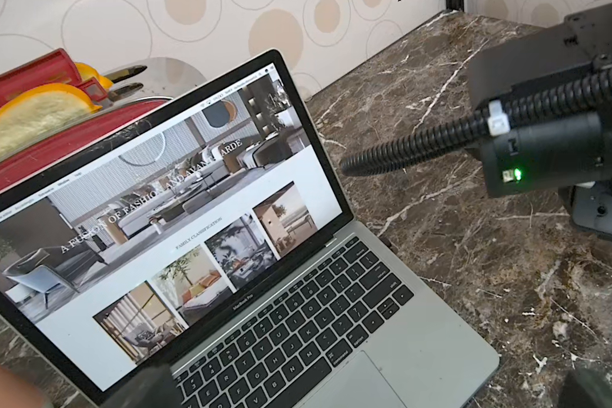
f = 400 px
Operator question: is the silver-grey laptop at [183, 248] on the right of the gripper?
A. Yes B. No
B.
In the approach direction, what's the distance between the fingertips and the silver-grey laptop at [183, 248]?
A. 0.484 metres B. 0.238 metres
B.
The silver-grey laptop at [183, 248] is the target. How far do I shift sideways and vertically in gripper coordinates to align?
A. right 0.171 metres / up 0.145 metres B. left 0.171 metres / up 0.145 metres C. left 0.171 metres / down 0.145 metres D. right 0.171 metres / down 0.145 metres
C.
